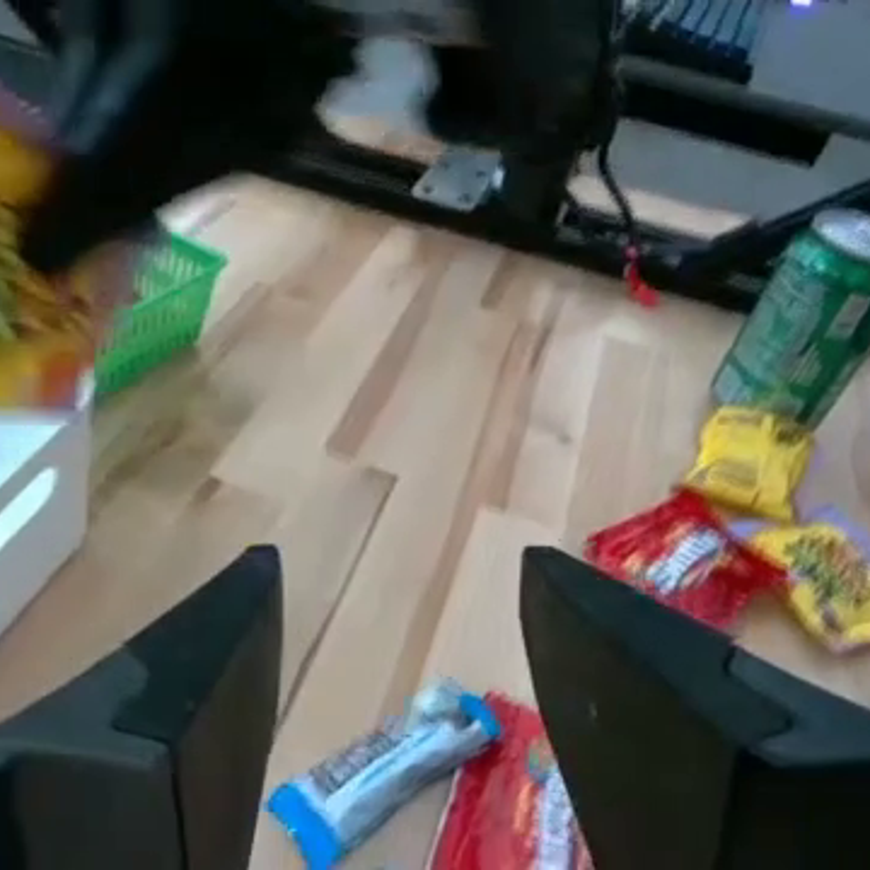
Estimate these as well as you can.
the red packet at (668, 552) depth along approach from fingertips - 23.8 centimetres
measured fingertip distance to the green basket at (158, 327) - 34.0 centimetres
required lateral move for the yellow packet at (752, 450) - right
lateral move to align with the red packet at (668, 552) - right 15.0 centimetres
the yellow packet at (752, 450) approach depth from the fingertips - 30.6 centimetres
